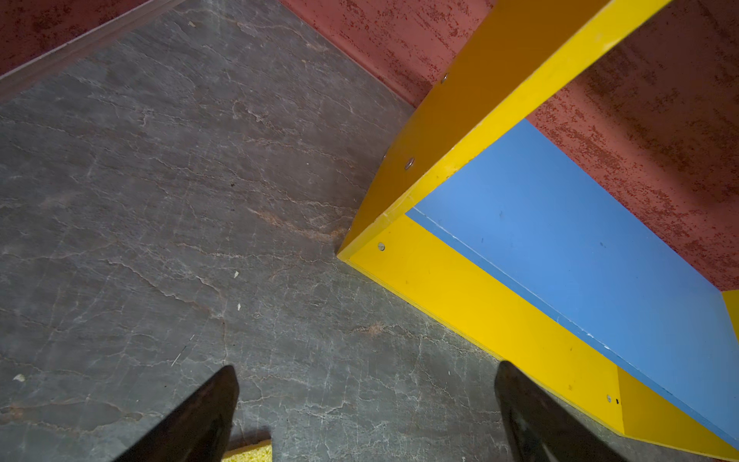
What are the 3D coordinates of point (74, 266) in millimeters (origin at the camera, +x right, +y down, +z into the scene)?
(-234, 28, 207)

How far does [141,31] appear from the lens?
0.972ft

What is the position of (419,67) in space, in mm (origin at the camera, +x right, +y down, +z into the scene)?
(88, -251, 433)

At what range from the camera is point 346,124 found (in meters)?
0.380

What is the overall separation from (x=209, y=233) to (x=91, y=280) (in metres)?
0.088

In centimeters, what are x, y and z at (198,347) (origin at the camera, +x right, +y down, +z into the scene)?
(-14.4, 9.5, 22.2)

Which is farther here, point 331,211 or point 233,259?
point 331,211

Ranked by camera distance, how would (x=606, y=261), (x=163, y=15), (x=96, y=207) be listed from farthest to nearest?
(x=163, y=15)
(x=606, y=261)
(x=96, y=207)

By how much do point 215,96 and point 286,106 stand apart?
81 mm

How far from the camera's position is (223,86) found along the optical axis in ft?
1.037

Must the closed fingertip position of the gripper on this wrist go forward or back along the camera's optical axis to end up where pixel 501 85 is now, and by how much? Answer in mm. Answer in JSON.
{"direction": "forward", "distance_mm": 26}

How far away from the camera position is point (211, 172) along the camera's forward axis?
276 mm

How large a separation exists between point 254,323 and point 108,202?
6.42 inches

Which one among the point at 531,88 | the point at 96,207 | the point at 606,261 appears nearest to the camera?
the point at 531,88

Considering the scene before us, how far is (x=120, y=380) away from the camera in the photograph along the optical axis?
196 mm

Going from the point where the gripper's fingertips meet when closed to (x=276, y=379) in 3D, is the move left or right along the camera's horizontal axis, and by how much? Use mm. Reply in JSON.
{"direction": "left", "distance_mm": 82}

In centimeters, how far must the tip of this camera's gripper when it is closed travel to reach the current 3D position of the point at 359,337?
19.7

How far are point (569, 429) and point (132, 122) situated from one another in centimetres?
37.6

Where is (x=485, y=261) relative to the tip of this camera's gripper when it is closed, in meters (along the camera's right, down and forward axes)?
(0.092, -0.028, 0.106)

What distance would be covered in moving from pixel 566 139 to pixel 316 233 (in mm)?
435

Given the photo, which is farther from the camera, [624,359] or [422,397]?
[422,397]

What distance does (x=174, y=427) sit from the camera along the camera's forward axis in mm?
67

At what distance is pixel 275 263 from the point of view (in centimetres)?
27.3

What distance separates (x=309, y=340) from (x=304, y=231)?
0.109 meters

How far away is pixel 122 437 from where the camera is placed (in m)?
0.187

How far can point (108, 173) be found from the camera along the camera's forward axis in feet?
0.779
